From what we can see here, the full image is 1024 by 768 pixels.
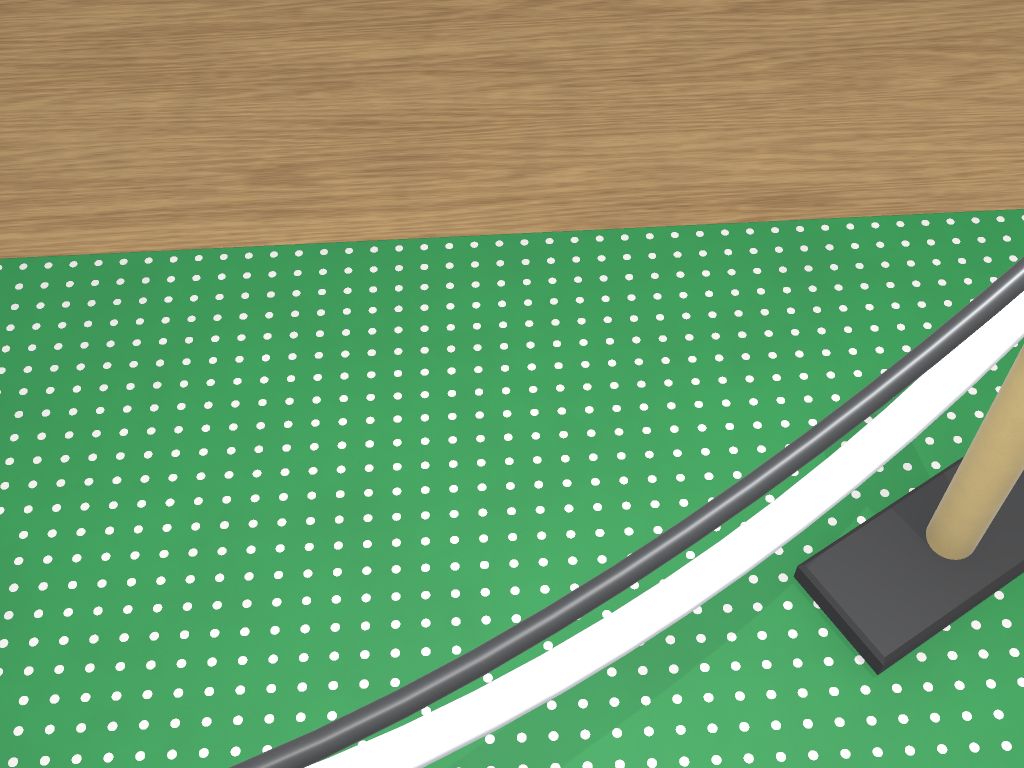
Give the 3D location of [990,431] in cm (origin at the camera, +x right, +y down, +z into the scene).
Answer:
(17.6, 1.7, 47.8)

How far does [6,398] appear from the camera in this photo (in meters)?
0.63

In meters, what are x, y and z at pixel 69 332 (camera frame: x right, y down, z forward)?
(-0.221, -0.026, 0.649)

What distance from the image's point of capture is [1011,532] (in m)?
0.56

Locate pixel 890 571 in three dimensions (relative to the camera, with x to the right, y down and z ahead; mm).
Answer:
(160, 79, 550)

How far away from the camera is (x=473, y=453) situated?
0.60 metres

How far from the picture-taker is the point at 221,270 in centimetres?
66.8

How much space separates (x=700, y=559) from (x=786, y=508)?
0.03 metres

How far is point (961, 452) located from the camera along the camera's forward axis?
59.8 centimetres

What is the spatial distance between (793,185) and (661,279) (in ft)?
3.35

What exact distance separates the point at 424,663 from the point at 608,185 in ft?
3.78

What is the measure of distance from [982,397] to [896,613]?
0.432 feet

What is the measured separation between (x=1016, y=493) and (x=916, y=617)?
0.08 m

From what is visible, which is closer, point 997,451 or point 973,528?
point 997,451

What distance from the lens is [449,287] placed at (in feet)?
2.16

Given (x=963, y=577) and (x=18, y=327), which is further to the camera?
(x=18, y=327)

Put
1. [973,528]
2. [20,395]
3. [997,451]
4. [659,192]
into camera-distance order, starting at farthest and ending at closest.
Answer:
[659,192] > [20,395] > [973,528] > [997,451]

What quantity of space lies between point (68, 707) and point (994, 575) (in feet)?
1.29

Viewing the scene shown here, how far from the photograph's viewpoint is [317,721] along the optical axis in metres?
0.54

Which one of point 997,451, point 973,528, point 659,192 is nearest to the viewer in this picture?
point 997,451

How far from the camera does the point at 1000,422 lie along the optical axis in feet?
1.54

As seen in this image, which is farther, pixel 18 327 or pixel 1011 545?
pixel 18 327

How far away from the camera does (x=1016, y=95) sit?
1694 mm
